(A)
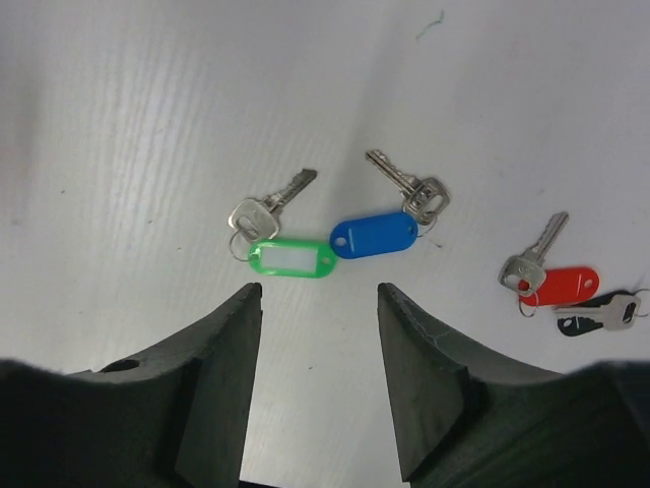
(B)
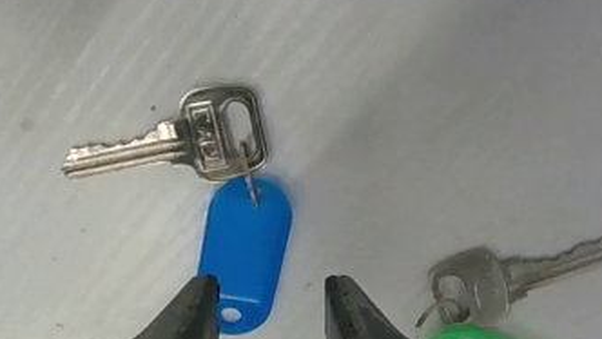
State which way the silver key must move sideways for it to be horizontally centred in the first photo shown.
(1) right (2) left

2

